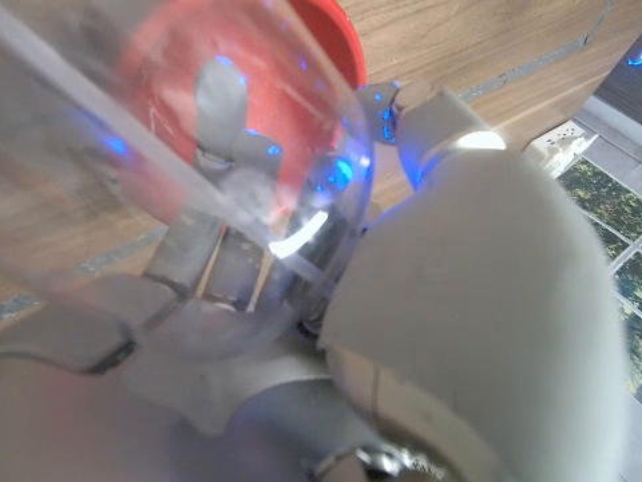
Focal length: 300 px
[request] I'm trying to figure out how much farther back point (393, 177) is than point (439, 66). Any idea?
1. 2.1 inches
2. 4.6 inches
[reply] 2
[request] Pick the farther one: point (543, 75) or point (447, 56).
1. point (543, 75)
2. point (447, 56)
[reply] 1
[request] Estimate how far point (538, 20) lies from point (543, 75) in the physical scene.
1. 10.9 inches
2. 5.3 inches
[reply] 2
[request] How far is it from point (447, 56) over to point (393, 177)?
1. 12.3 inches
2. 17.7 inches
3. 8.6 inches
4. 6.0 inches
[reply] 4
